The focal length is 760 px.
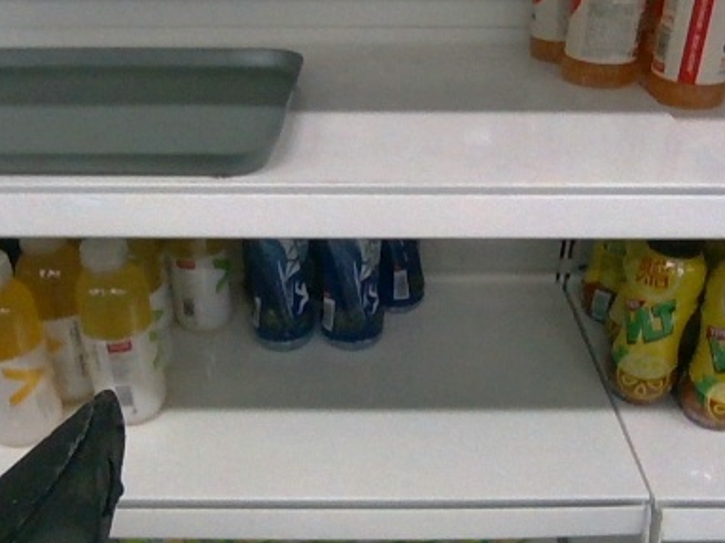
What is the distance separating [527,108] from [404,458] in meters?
0.326

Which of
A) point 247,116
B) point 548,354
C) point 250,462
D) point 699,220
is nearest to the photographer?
point 699,220

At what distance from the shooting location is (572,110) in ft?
2.005

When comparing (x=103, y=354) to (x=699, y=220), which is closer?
(x=699, y=220)

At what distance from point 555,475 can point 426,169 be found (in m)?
0.322

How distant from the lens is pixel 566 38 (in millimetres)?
667

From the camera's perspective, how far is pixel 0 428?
680mm

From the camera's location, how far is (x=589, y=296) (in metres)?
0.864

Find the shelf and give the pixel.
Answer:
(498, 175)

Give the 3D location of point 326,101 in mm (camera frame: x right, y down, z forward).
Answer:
(-30, -143, 630)

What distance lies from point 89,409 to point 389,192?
0.405 meters

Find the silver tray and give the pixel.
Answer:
(53, 110)

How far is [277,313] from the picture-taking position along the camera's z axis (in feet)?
2.619

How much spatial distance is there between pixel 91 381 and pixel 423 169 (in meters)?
0.397

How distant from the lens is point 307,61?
0.717m

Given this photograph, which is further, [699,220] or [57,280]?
[57,280]

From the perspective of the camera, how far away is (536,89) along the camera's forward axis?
658mm

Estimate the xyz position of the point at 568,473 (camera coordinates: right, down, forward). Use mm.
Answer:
(180, 177, 673)

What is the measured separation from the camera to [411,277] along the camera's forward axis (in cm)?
86.2
